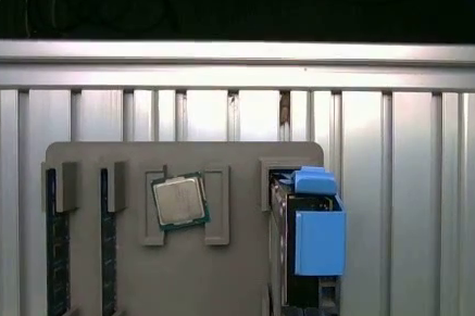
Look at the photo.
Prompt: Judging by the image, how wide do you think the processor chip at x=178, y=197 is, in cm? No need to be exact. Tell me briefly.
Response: Somewhere near 4 cm.

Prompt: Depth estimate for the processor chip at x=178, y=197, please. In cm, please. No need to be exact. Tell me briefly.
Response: Around 31 cm.

